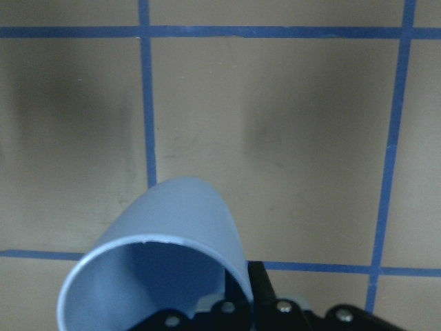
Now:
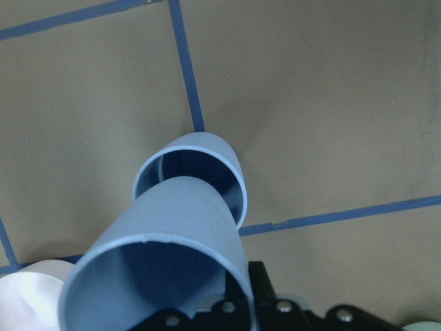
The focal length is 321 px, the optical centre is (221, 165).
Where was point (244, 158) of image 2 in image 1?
out of view
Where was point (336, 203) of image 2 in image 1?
[48, 245]
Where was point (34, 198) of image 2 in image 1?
out of view
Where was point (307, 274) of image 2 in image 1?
[25, 300]
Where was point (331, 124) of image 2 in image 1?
[42, 176]
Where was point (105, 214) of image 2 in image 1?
out of view
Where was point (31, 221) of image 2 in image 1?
out of view
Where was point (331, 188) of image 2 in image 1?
[43, 231]
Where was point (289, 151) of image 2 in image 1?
[7, 192]
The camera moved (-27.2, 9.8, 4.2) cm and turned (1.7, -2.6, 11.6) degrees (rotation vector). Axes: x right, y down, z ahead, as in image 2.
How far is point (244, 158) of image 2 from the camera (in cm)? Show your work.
Match in image 1: out of view, so can't triangulate
Depth ≈ 31.7 cm
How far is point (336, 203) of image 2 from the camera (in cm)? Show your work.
Match in image 1: (48, 245)
Lens distortion: small
Corrected for the turn = (48, 245) rotated by (-1.7, 2.6, -11.6) degrees = (85, 285)
Parallax in x = 85 − 336 = -251 px
Pixels from centre = 85 − 221 = -136 px
Depth = (focal length × move right − pixels from centre × move ahead) / parallax = (321 × (-27.2) − (-136) × 4.2) / (-251) = (-8731.2 − (-571.2)) / (-251) = -8160 / (-251) = 32.5 cm
